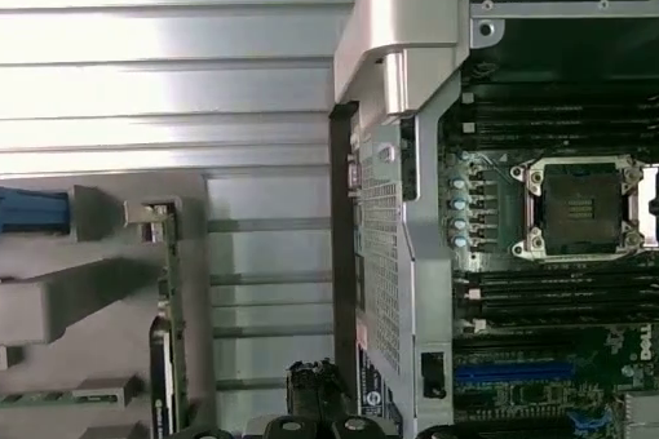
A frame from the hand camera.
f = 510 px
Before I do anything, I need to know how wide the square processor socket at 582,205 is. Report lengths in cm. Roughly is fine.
around 8 centimetres
